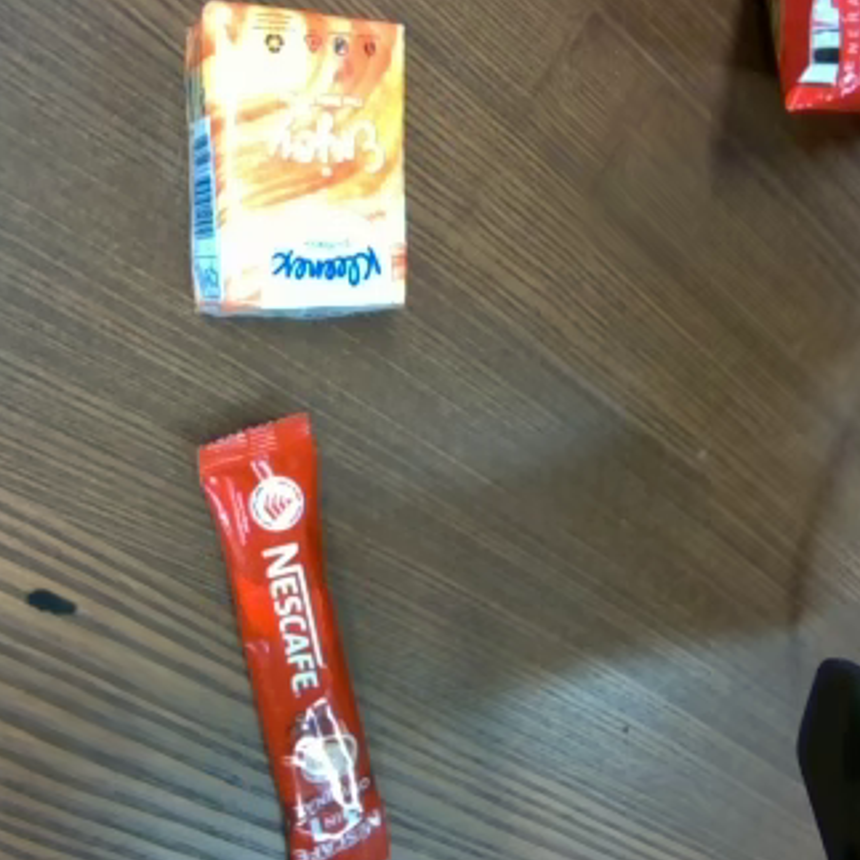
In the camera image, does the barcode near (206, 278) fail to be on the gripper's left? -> No.
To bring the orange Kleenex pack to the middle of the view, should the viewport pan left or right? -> Left.
